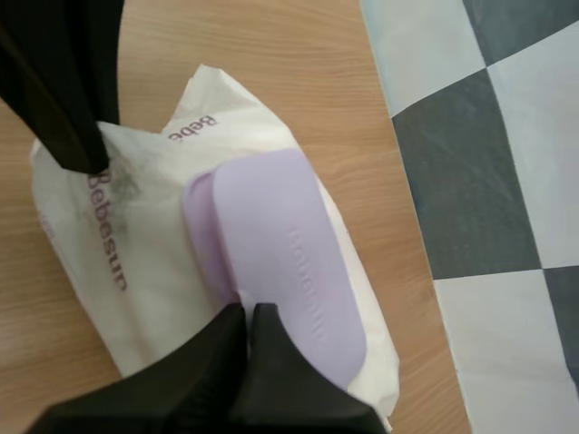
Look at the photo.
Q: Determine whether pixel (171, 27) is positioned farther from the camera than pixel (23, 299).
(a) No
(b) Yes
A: b
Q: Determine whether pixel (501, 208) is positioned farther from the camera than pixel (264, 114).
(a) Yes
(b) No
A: a
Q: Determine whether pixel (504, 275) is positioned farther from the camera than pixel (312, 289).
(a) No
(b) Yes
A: b
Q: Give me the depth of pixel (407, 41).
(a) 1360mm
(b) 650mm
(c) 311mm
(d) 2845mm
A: c
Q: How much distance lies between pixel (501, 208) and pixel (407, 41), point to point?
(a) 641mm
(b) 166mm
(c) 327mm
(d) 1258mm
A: b
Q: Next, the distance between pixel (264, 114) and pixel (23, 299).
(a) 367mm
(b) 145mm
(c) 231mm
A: b
